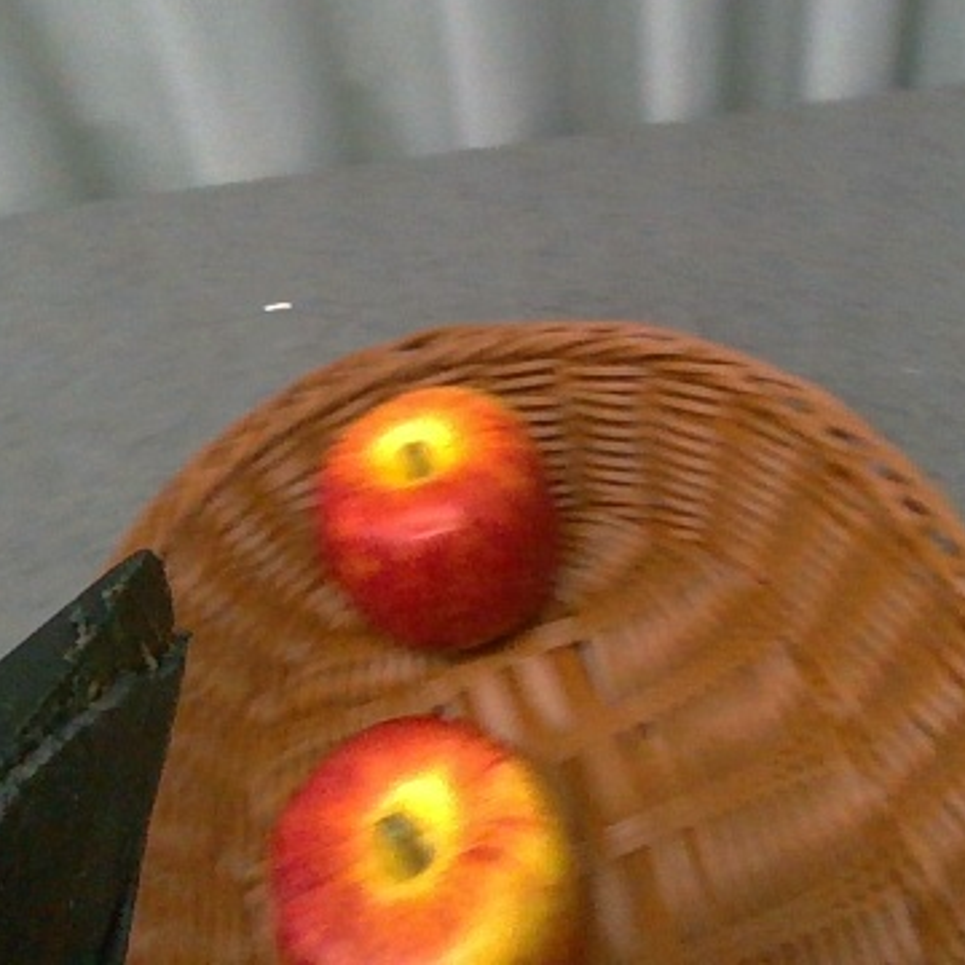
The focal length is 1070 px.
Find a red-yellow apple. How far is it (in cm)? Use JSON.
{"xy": [422, 851], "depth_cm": 22.6}
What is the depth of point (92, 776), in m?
0.082
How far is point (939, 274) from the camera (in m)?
0.448
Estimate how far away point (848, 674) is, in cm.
29.0
